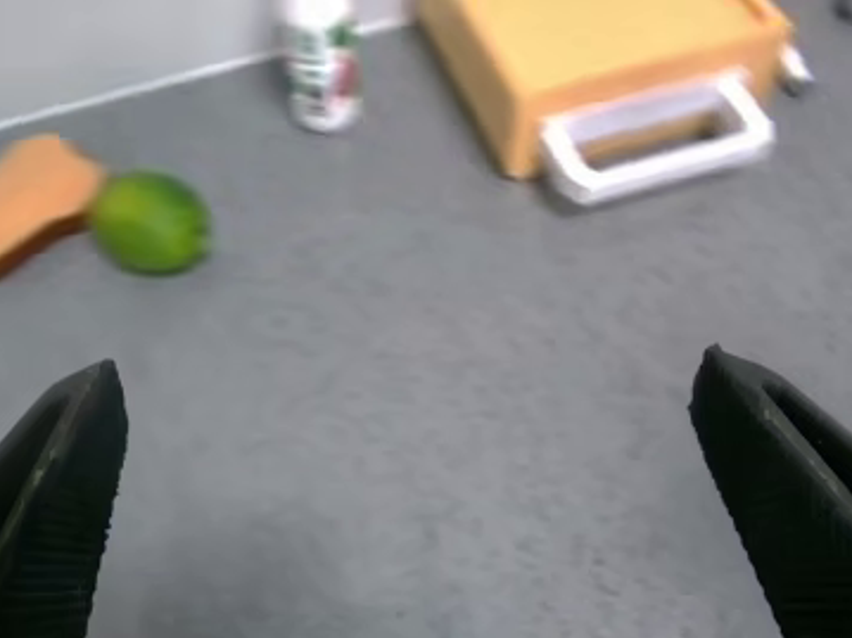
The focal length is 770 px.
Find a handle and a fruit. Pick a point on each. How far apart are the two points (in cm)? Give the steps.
Handle: at (720, 96), depth ≈ 52.6 cm
Fruit: at (150, 214), depth ≈ 49.3 cm
Difference across the image ≈ 39.5 cm
Depth difference = 52.6 - 49.3 = 3.3 cm
Total distance = sqrt(difference across the image^2 + depth difference^2) = sqrt(39.5^2 + 3.3^2) = 39.6 cm
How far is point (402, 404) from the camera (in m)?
0.476
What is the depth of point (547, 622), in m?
0.408
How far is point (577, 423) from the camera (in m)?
0.463
